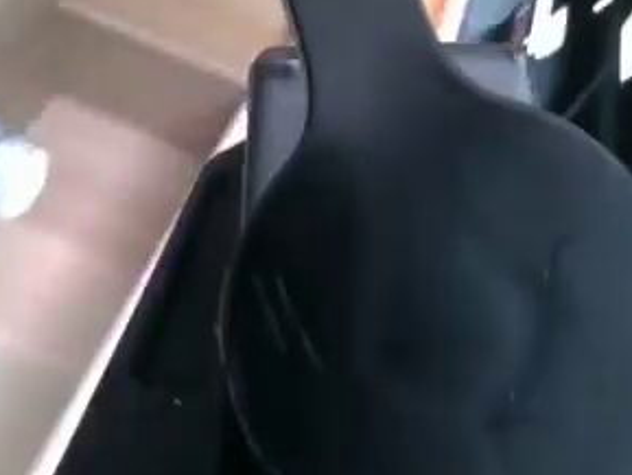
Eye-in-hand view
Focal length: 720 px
The depth of the spot at x=173, y=53 is 0.748m.
The distance from the camera to the spot at x=241, y=33 is 0.706m.
Looking through the camera, the spot at x=202, y=95 is about 0.730m away.
The distance between the camera and the spot at x=125, y=64 comes out to 0.725m.
The vector from the spot at x=173, y=53 to the spot at x=241, y=33 has a length of 0.088m.
Measured in 3D, the distance from the spot at x=202, y=95 to the spot at x=49, y=22 is 0.164m.
